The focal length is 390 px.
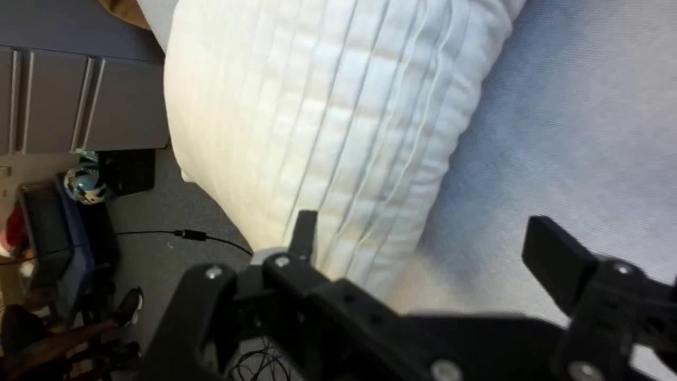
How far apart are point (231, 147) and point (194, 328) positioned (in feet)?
0.519

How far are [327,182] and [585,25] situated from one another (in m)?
0.189

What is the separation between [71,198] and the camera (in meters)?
2.272

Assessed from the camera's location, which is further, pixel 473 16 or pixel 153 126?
pixel 153 126

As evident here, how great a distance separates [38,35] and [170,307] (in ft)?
4.290

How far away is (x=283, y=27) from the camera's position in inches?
7.65

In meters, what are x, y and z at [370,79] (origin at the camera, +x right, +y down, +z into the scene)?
(0.014, -0.052, 0.181)

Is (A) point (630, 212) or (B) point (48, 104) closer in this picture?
(A) point (630, 212)

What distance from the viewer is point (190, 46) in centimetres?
25.8

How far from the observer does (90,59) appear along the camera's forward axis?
1130 millimetres

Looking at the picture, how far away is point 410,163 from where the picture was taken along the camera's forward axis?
195mm

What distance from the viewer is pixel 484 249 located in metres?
0.295

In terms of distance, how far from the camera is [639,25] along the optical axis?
0.222 metres

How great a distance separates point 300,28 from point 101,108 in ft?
4.414

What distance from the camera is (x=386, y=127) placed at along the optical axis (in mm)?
187

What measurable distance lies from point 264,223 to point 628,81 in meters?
0.228

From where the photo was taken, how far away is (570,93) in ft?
0.811

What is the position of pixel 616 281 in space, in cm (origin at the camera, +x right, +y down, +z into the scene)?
(7.7, 2.6, 10.9)

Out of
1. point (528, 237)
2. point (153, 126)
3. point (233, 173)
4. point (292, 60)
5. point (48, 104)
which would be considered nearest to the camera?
point (528, 237)

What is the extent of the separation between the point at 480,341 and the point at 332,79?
0.135 meters

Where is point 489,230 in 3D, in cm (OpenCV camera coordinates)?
(11.1, 3.0, 29.0)

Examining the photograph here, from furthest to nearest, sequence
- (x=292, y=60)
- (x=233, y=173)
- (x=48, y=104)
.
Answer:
1. (x=48, y=104)
2. (x=233, y=173)
3. (x=292, y=60)

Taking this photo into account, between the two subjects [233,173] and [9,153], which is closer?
[233,173]
